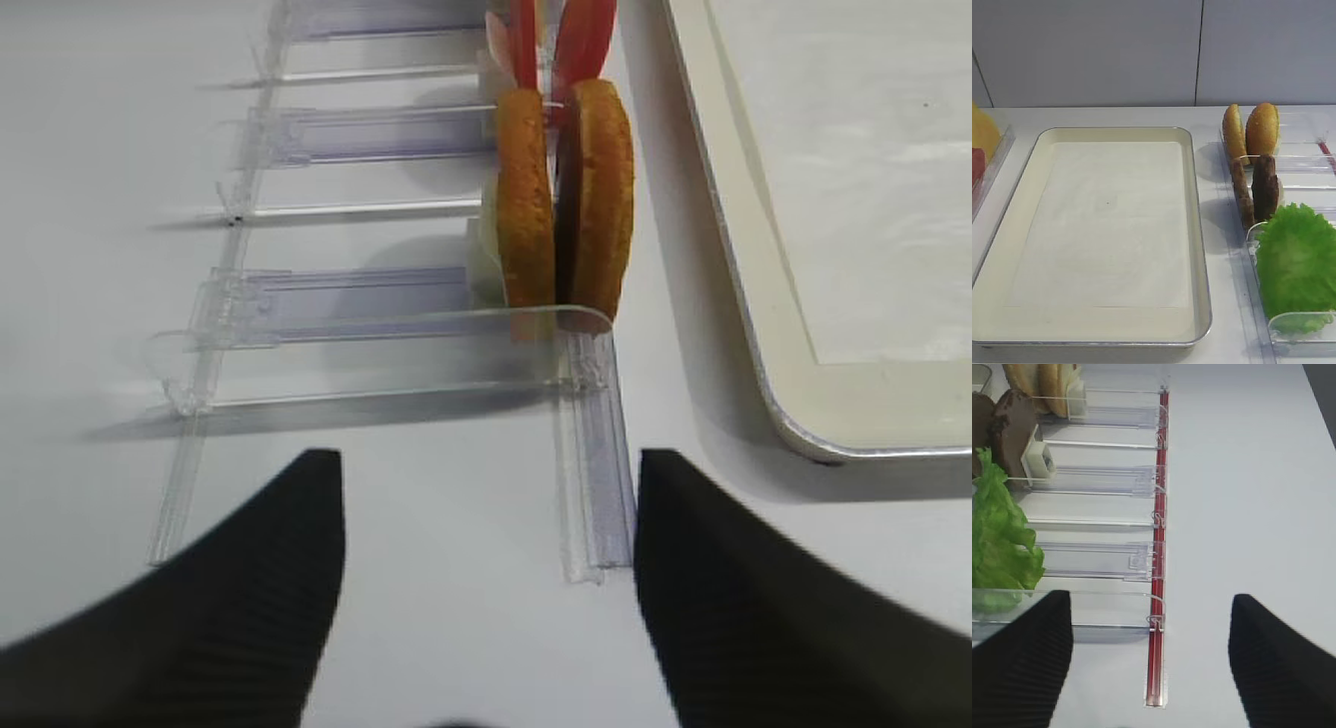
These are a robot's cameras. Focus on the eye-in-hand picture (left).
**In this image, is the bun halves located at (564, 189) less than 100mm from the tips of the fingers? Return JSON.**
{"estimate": false}

